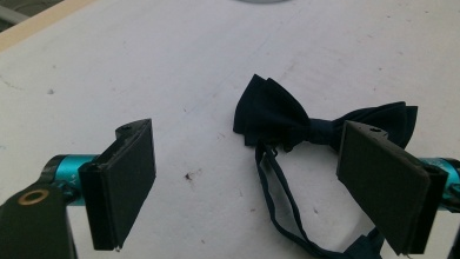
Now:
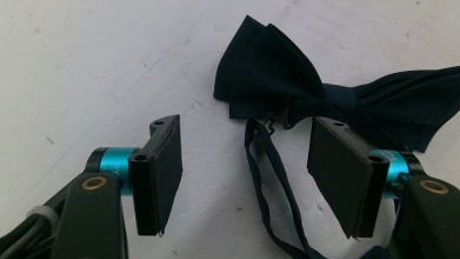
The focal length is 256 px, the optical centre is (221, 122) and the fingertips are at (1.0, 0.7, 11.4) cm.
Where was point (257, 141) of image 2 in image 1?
[265, 161]
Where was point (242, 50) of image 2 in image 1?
[252, 95]
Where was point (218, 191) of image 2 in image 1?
[236, 196]
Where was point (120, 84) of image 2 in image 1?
[167, 122]
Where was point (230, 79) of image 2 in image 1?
[244, 116]
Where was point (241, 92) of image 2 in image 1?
[252, 124]
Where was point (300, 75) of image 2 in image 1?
[292, 111]
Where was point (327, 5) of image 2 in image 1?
[314, 71]
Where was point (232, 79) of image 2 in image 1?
[245, 116]
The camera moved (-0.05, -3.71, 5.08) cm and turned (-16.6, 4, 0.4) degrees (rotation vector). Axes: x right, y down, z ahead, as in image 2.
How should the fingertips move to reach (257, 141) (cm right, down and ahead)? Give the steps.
Same point in image 1: (265, 161)
Lens distortion: small
With the camera's turn undone = (265, 161) rotated by (16.6, -4, -0.4) degrees = (247, 86)
Parallax in y = 86 − 141 = -55 px
Pixels from centre = 86 − 122 = -36 px
Depth = (focal length × move down − pixels from centre × move ahead) / parallax = (256 × (-3.71) − (-36) × 5.08) / (-55) = (-949.76 − (-182.88)) / (-55) = -766.88 / (-55) = 13.9 cm
Right of the camera = (x − centre x) × depth / focal length = (257 − 221) × 13.9 / 256 = 2.0 cm
Down from the camera = (y − centre y) × depth / focal length = (141 − 122) × 13.9 / 256 = 1.0 cm
Offset = (right, down, depth) − fingertips = (2.0, 1.0, 13.9) − (1.0, 0.7, 11.4) = (1.0, 0.3, 2.5) cm
Is that point where the fingertips would close? no
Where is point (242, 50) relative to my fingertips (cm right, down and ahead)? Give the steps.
Same point in image 1: (252, 95)
Lens distortion: small
With the camera's turn undone = (252, 95) rotated by (16.6, -4, -0.4) degrees = (235, 16)
Parallax in y = 16 − 50 = -34 px
Pixels from centre = 16 − 122 = -106 px
Depth = (focal length × move down − pixels from centre × move ahead) / parallax = (256 × (-3.71) − (-106) × 5.08) / (-34) = (-949.76 − (-538.48)) / (-34) = -411.28 / (-34) = 12.1 cm
Right of the camera = (x − centre x) × depth / focal length = (242 − 221) × 12.1 / 256 = 1.0 cm
Down from the camera = (y − centre y) × depth / focal length = (50 − 122) × 12.1 / 256 = -3.4 cm
Offset = (right, down, depth) − fingertips = (1.0, -3.4, 12.1) − (1.0, 0.7, 11.4) = (0.0, -4.1, 0.7) cm
Is that point where the fingertips would close? no
